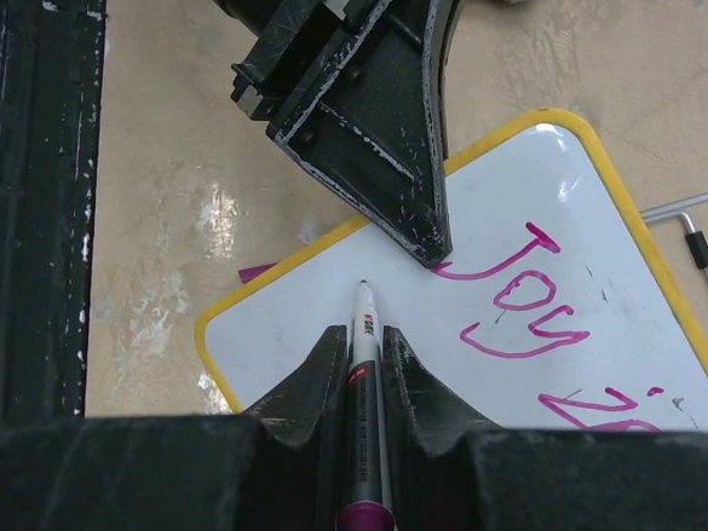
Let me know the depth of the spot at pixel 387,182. ~18.6 centimetres
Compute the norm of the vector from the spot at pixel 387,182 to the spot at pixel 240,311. ~9.9 centimetres
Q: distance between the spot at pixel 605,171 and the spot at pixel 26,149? ~34.3 centimetres
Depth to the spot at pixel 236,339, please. ~23.5 centimetres
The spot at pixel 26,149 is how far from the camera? ~31.8 centimetres
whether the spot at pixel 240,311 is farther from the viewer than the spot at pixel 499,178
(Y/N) Y
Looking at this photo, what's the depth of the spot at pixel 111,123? ~32.9 centimetres
